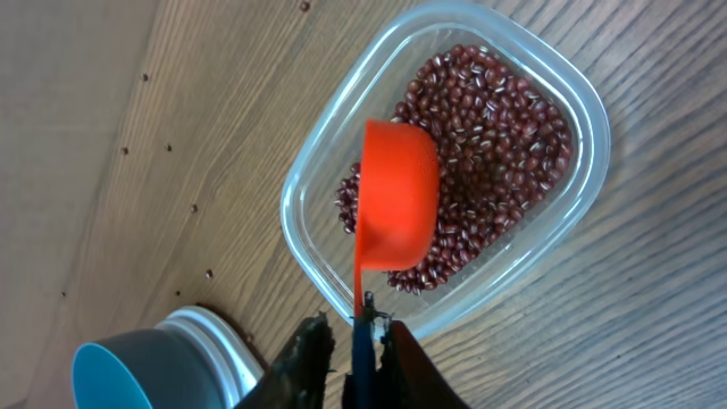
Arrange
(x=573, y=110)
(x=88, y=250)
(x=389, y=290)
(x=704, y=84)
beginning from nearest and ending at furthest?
(x=573, y=110) → (x=704, y=84) → (x=389, y=290) → (x=88, y=250)

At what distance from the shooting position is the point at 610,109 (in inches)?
7.33

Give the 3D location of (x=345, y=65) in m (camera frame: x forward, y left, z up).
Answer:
(0.261, 0.010, 0.098)

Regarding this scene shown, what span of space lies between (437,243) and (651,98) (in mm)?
128

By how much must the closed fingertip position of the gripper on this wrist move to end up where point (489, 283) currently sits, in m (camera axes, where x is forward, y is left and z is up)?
(0.070, -0.058, -0.001)

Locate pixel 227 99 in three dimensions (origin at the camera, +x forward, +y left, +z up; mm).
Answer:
(328, 118, 92)

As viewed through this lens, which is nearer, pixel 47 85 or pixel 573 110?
pixel 573 110

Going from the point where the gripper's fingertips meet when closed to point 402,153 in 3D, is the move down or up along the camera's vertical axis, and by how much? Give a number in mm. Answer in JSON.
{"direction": "up", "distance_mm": 53}

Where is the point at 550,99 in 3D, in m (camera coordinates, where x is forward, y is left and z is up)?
(0.165, -0.085, 0.047)

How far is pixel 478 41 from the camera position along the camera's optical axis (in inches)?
6.75

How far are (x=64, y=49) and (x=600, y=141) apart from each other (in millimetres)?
432

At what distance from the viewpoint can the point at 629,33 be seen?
17.8cm

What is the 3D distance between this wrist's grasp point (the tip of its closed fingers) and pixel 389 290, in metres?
0.181

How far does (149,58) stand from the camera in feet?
1.241

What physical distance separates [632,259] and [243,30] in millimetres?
318

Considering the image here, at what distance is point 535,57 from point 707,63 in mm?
96

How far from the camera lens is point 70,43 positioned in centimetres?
33.7

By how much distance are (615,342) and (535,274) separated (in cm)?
5.3

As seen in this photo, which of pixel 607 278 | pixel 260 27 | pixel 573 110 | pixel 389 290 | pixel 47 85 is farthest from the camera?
pixel 47 85

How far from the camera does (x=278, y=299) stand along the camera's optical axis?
0.336 m

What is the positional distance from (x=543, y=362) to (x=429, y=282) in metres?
0.089

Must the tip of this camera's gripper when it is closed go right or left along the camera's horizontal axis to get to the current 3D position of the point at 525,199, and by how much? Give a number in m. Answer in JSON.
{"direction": "right", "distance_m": 0.082}

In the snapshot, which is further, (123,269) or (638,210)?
(123,269)

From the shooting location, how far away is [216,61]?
32.8 centimetres

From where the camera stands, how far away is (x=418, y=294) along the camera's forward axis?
221 millimetres

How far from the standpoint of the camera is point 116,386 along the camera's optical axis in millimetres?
383

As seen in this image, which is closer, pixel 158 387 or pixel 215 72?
pixel 158 387
